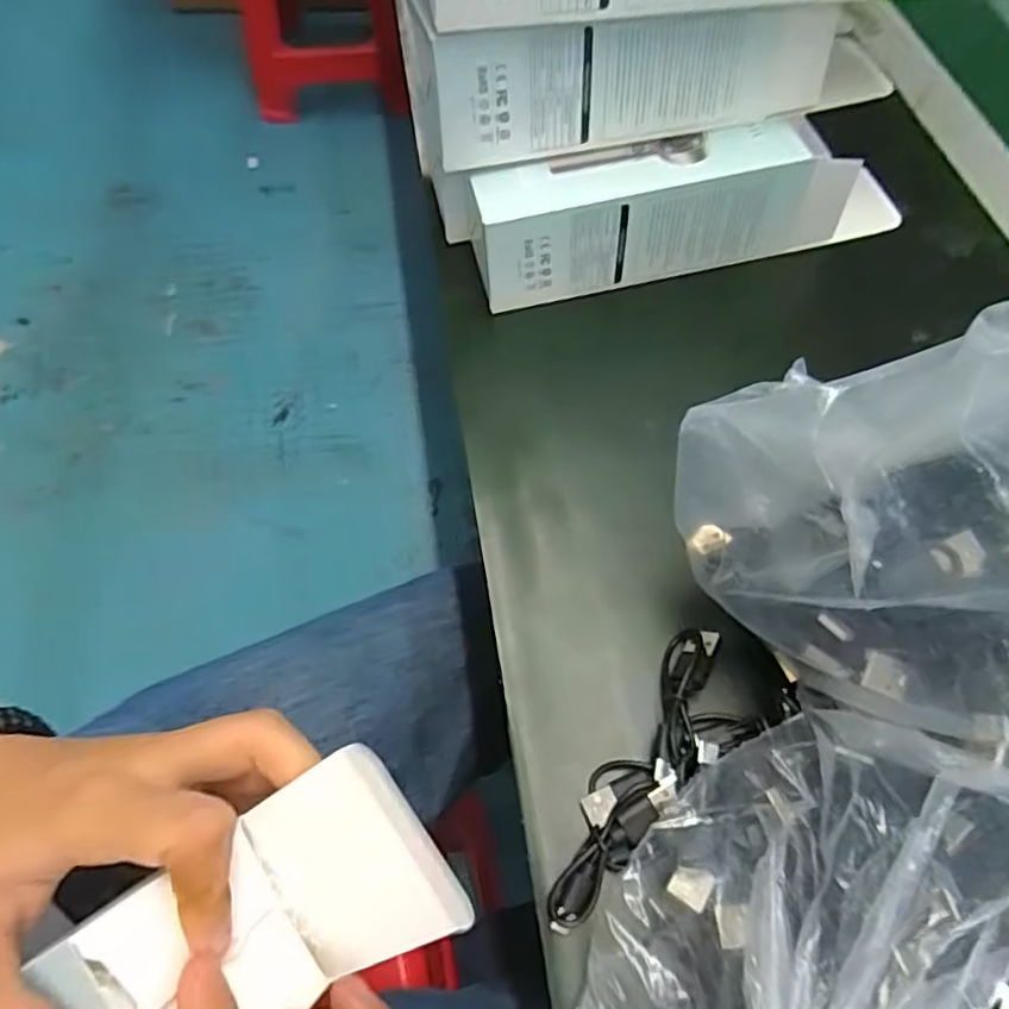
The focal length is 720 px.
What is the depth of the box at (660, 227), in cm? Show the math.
Edges: (471, 247), (866, 168)
Real size ≈ 20.7 cm
Size in the image = √((866 − 471)² + (247 − 168)²) = 403 px
Depth = focal length × real size ÷ size in the image = 720 × 20.7 ÷ 403 = 37.0 cm
